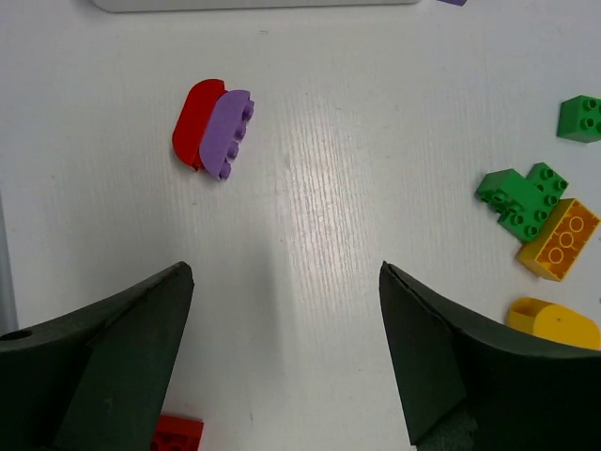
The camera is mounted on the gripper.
1. When packing items in order from the camera's right side to its left side, would the gripper be packed before the purple lego at (235, 108)?
yes
2. Discarding the one that sits lower in the picture, which of the red lego at (178, 434) or the green lego at (578, 126) is kept?
the green lego
3. To crop away whatever lies beyond the green lego at (578, 126), on the side opposite the purple lego at (235, 108), which edge of the image would you trim, right or left?
right
4. A person stands across from the camera looking straight at it. To that person, is the green lego at (578, 126) on the right or left side of the red lego at (178, 434)?
left
